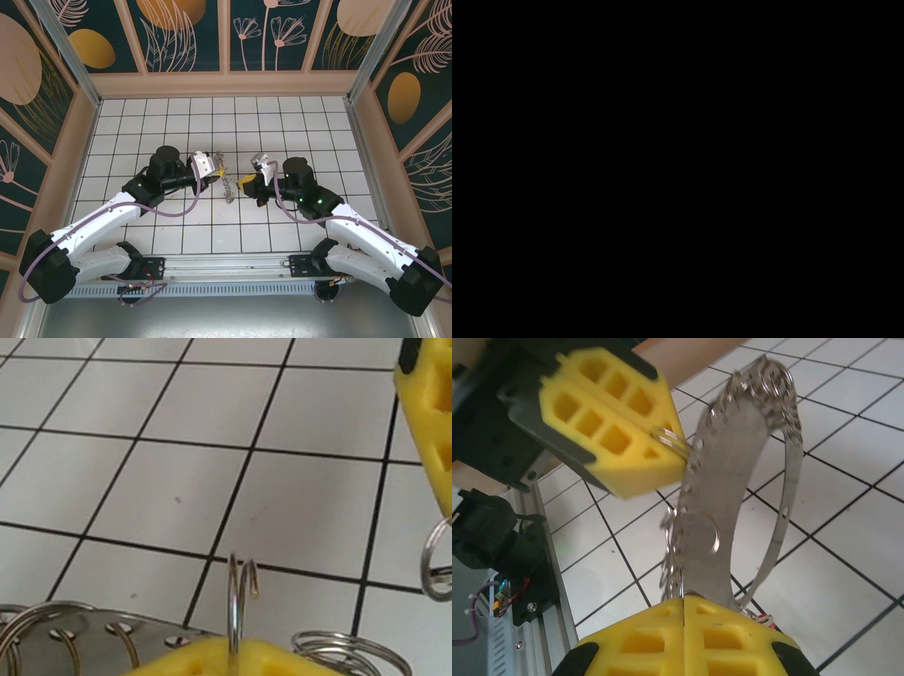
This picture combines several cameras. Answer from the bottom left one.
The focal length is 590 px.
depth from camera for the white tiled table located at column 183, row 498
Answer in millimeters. 429 mm.
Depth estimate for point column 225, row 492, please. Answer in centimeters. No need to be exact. 42 cm.
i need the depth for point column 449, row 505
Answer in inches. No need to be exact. 5 in.
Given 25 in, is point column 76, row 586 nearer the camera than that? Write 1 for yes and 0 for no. 1
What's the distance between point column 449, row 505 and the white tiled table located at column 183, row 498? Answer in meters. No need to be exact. 0.32 m.
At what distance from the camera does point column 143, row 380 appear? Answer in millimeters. 529 mm.
